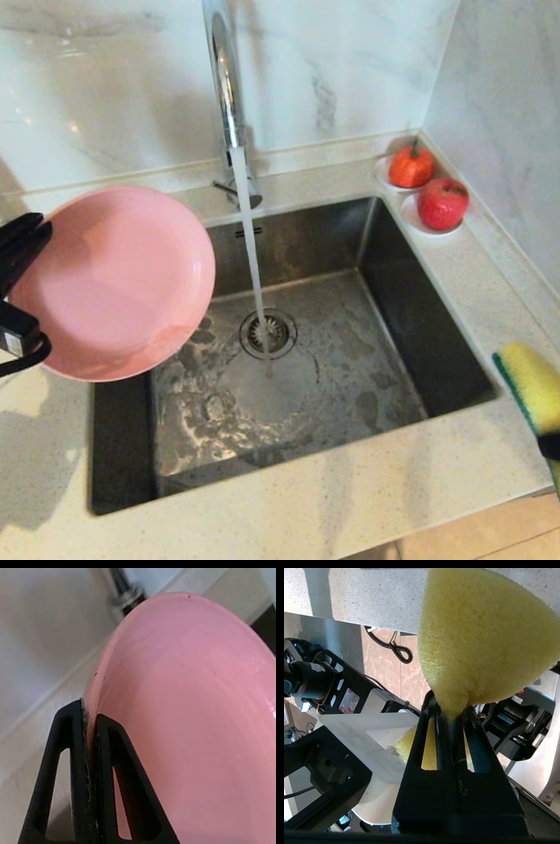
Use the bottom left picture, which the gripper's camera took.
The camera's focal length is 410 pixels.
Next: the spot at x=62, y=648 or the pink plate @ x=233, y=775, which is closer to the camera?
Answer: the pink plate @ x=233, y=775
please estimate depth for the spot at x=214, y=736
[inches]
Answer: 8.7 inches
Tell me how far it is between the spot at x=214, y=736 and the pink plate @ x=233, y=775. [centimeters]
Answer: 2.3 centimeters
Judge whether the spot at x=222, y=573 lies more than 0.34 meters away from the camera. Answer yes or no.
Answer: yes
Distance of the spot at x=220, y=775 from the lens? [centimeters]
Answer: 22.0 centimeters
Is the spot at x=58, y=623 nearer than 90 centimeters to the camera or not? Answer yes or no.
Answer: yes
